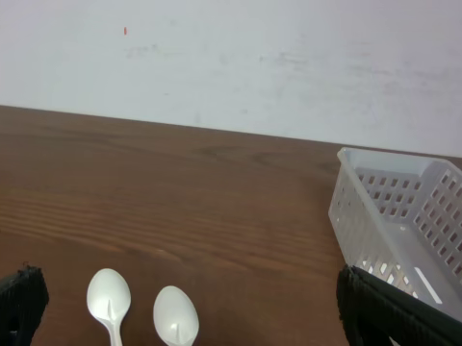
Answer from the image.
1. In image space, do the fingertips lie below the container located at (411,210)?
Yes
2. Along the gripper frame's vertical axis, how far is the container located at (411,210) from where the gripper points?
Down: 14.4 cm
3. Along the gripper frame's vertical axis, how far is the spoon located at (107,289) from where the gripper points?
Down: 15.0 cm
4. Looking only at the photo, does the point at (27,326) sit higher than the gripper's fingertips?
No
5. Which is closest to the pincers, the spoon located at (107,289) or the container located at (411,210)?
The spoon
